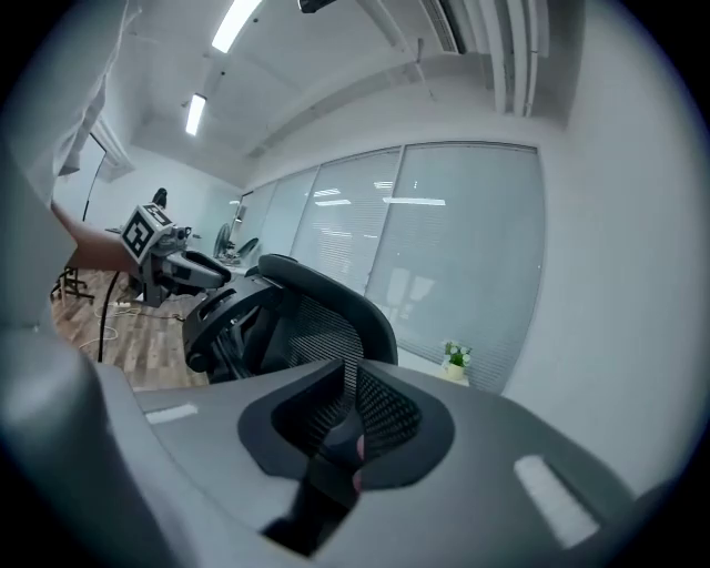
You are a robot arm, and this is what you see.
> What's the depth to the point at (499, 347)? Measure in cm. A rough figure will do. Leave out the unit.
73
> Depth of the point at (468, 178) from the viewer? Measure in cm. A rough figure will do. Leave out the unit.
92
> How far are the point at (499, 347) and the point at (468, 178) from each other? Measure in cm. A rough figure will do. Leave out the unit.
110
